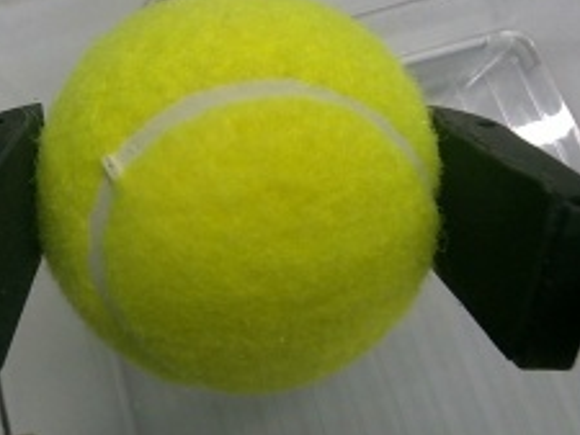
Compute the depth of pixel (292, 166) in camera coordinates.
Answer:
~8.0 cm.
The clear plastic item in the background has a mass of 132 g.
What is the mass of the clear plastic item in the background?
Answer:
132 g
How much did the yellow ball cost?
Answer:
Can't tell from the photo.
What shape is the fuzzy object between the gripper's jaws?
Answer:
It is round, like a sphere.
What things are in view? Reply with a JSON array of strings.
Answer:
["yellow tennis ball", "black gripper jaws", "clear plastic container", "pale grey surface"]
